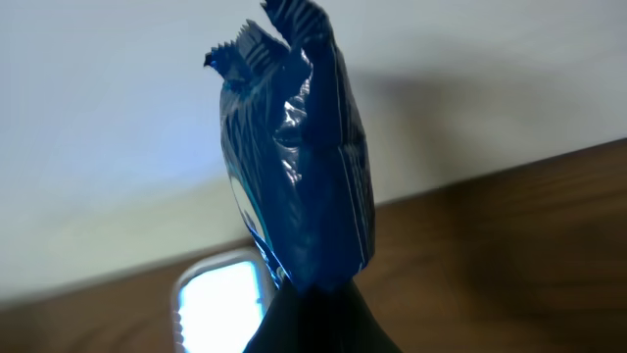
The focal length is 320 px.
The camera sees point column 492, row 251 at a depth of 11.5 in.
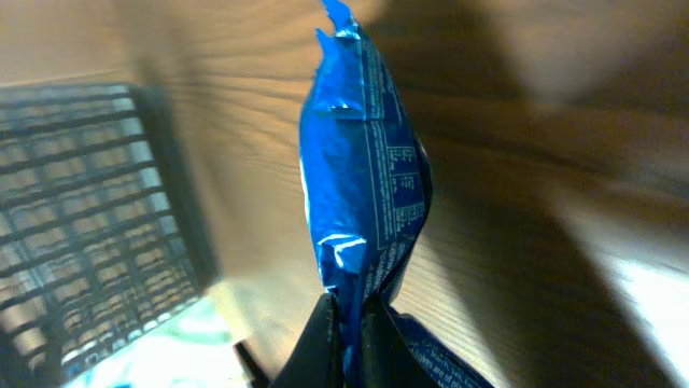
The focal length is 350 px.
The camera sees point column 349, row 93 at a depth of 3.1 in.
